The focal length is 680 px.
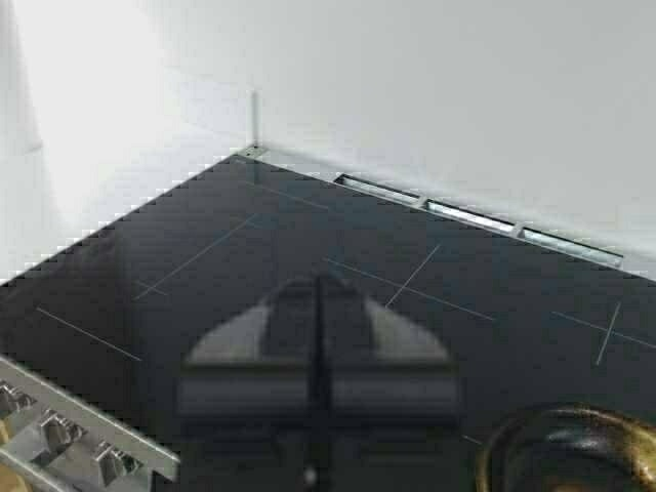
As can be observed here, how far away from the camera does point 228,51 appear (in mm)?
1084

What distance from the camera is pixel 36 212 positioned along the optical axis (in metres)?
0.953

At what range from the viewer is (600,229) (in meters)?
0.891

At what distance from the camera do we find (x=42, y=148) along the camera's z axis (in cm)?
113.7

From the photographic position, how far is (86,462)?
2.443ft

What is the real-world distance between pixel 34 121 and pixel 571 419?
0.962 meters

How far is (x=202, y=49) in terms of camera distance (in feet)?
3.645

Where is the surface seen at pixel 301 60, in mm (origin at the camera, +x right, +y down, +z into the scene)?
(-42, -310, 1017)

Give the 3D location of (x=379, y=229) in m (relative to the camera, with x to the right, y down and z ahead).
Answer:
(0.067, -0.054, 0.925)

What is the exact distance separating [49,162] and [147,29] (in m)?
0.281

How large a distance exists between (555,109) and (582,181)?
0.331 ft

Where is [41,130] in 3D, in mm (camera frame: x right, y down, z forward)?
(-495, -238, 1172)

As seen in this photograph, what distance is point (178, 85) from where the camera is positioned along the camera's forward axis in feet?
3.861

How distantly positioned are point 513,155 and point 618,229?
0.165m

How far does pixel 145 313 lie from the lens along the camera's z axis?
2.512 ft

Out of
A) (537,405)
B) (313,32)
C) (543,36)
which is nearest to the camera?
(537,405)

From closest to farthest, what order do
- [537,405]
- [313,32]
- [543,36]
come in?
1. [537,405]
2. [543,36]
3. [313,32]

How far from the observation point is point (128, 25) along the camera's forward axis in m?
1.176

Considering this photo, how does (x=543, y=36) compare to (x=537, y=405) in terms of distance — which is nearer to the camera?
(x=537, y=405)

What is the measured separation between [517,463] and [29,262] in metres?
0.620

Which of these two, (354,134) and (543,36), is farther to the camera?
(354,134)

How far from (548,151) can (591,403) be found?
36.0 cm
